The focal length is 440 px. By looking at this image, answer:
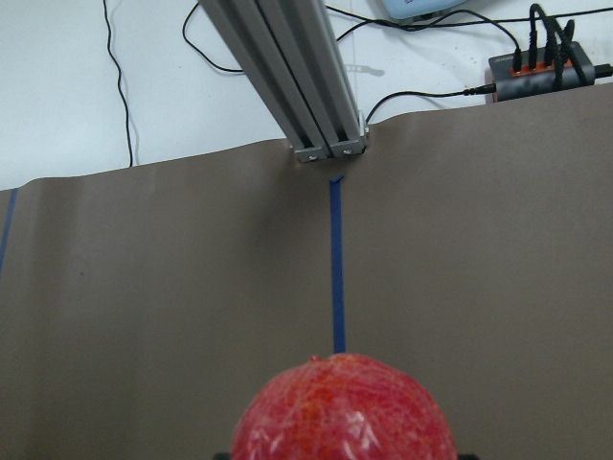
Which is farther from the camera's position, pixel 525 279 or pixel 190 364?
pixel 190 364

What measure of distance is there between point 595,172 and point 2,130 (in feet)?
2.775

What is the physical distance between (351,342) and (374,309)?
33 millimetres

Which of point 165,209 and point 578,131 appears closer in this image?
point 578,131

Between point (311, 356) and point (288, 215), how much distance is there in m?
0.131

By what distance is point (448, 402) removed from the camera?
333mm

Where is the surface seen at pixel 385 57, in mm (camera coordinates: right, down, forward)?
(99, -216, 557)

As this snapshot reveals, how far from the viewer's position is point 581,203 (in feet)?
1.142

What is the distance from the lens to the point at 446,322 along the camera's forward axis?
0.351m

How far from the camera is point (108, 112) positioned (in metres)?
0.679

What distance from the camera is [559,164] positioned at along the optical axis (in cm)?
36.2

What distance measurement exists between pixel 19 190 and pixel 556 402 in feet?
1.950

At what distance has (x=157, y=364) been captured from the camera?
0.412 metres

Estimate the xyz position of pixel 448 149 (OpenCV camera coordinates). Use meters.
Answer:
(0.126, -0.071, 0.393)

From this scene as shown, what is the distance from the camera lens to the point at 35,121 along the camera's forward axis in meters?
0.722

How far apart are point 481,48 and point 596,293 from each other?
326 mm

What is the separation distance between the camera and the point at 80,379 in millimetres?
431

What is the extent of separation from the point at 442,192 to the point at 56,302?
406mm

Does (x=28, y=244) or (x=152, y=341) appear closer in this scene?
(x=152, y=341)

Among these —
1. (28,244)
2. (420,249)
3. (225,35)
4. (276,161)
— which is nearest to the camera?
(225,35)

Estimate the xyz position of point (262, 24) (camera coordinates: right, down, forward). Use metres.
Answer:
(-0.028, -0.129, 0.279)

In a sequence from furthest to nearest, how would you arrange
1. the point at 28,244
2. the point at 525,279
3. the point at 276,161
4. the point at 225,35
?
the point at 28,244 → the point at 276,161 → the point at 525,279 → the point at 225,35

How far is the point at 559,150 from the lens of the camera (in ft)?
1.197
